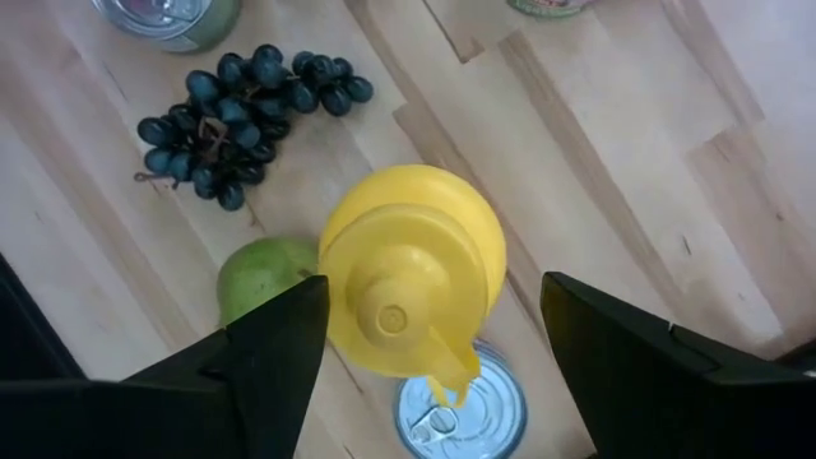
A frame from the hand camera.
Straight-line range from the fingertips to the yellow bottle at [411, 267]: 13 millimetres.
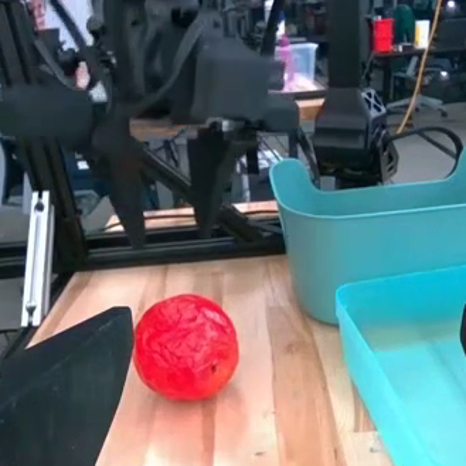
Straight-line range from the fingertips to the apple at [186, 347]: 229 millimetres.
